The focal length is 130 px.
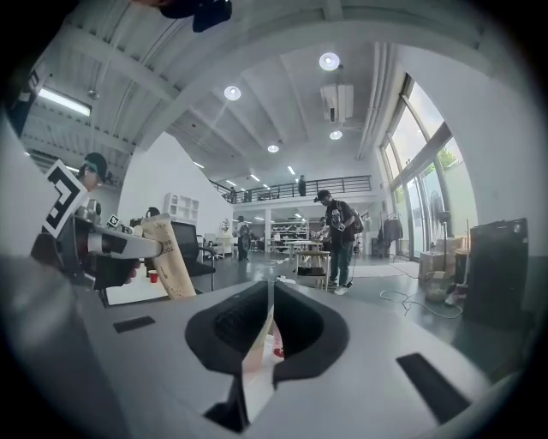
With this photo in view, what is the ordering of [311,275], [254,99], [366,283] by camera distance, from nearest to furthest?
[311,275], [366,283], [254,99]

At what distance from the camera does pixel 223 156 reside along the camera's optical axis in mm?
7128

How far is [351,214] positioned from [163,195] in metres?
4.140

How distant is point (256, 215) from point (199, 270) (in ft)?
18.943

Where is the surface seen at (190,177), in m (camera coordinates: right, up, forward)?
(-2.597, 1.307, 3.588)

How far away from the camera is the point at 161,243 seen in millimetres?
163

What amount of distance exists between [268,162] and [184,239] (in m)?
6.700

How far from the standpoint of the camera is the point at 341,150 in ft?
17.995

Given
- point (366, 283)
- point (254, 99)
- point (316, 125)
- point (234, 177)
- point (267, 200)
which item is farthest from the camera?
point (234, 177)

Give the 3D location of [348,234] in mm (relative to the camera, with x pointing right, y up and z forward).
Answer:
(1099, -234, 1739)

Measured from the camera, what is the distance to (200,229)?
385.7 centimetres

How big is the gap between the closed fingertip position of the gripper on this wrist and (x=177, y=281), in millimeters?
174

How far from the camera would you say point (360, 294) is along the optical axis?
1.507 metres

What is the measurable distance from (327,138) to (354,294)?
645.9 centimetres

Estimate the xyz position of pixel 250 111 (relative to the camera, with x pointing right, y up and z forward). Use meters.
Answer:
(-0.956, 4.525, 4.558)

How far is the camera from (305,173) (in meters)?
6.392

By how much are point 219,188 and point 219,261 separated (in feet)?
16.769

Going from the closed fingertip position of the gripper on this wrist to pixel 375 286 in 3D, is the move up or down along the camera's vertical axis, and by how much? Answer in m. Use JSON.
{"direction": "down", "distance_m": 1.066}

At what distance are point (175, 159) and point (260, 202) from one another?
433.7cm

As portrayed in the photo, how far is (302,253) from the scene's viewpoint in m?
1.360

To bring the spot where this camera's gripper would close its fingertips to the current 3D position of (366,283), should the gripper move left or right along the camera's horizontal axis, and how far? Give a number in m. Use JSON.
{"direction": "right", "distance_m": 1.674}

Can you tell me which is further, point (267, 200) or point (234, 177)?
point (234, 177)

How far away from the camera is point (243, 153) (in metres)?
6.912

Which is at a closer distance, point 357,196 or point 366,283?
point 366,283

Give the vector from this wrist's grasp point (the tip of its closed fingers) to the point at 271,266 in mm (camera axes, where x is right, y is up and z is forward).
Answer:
(-49, -1278, 3388)

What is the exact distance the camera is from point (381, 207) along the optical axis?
411.0 cm
